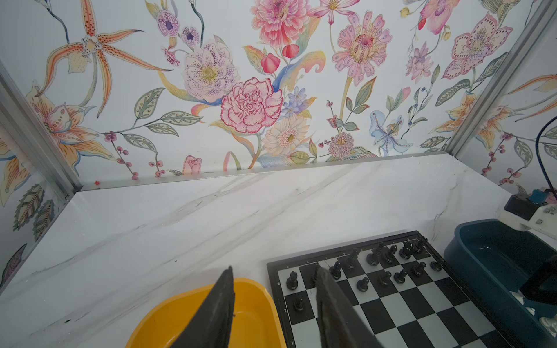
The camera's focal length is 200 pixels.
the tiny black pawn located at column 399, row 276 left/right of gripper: right
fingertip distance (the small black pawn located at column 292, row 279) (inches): 8.8
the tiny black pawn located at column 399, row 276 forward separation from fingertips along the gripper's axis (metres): 0.148
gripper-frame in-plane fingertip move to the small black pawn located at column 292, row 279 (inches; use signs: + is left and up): -1.1, -7.1
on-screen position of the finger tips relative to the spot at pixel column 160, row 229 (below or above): below
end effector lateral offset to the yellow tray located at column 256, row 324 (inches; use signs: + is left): 1.0
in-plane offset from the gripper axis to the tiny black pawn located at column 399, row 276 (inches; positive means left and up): -8.0, -7.9
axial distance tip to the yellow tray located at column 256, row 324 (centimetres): 9.3
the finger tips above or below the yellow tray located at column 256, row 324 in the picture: above
